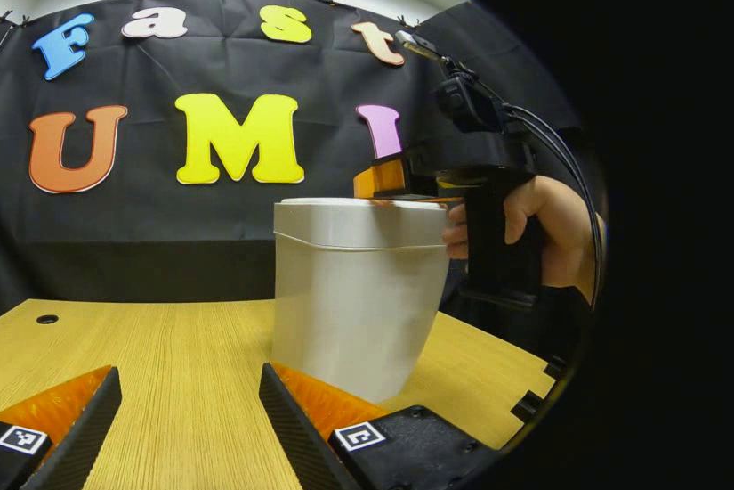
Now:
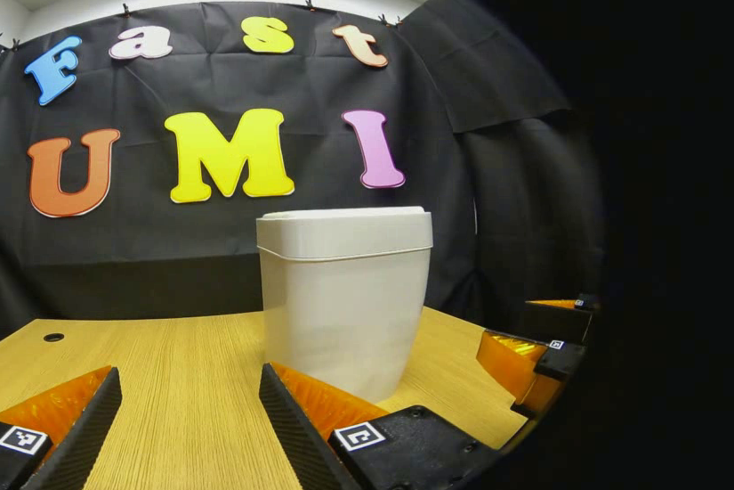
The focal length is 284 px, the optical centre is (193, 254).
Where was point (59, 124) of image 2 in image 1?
[64, 99]
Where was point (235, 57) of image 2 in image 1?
[251, 43]
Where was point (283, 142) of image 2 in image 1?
[295, 130]
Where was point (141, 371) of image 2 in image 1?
[141, 359]
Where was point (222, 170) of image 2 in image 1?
[232, 153]
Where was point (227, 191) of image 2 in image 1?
[235, 175]
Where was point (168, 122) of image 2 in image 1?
[179, 102]
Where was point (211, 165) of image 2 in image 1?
[221, 147]
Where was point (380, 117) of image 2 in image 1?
[394, 113]
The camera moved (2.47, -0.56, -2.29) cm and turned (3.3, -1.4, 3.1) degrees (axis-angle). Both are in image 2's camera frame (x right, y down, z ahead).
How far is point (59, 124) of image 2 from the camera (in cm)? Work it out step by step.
In image 1: (64, 99)
Lens distortion: too large to triangulate
Estimated depth ≈ 71.5 cm
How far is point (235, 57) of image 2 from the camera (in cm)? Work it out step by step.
In image 1: (251, 43)
Lens distortion: too large to triangulate
Estimated depth ≈ 69.1 cm
